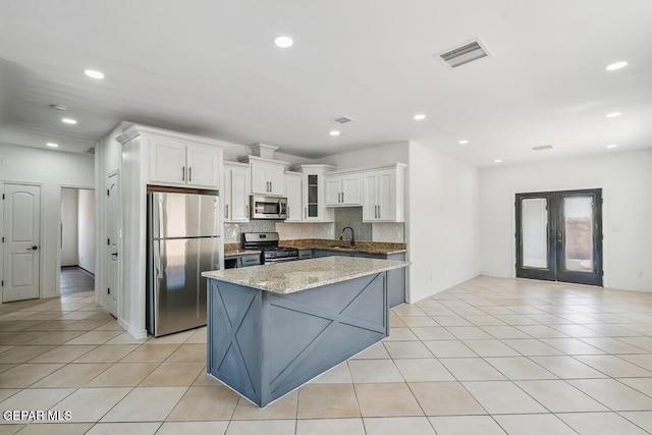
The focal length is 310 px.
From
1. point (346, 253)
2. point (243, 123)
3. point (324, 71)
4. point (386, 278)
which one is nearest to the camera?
point (324, 71)

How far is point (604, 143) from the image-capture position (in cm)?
554

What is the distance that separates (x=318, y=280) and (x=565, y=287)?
6532 mm

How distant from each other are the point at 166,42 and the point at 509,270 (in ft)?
26.8

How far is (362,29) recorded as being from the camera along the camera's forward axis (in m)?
2.23

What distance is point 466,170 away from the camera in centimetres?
736

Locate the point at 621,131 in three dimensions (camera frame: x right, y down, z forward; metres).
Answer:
(4.56, -1.32, 4.85)

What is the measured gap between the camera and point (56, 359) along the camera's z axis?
125 inches

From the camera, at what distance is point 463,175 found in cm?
720

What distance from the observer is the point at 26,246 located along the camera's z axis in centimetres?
553

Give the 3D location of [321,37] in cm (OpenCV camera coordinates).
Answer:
(-3, -133, 231)

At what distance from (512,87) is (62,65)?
4.20 metres

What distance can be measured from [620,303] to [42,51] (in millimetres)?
8196

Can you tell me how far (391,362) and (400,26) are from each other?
9.59 ft

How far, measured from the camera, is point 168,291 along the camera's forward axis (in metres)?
3.82

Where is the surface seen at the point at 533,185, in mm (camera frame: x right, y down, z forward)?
(4803, -732, 7289)

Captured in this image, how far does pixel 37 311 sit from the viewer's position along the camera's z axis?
15.9 ft

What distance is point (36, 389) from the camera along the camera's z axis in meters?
2.61

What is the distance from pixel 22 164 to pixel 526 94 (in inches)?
307

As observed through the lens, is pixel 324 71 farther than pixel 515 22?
Yes

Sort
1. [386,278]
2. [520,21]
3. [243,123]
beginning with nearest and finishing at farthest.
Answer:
[520,21] → [386,278] → [243,123]

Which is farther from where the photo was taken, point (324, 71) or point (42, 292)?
point (42, 292)

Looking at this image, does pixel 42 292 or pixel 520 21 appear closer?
pixel 520 21
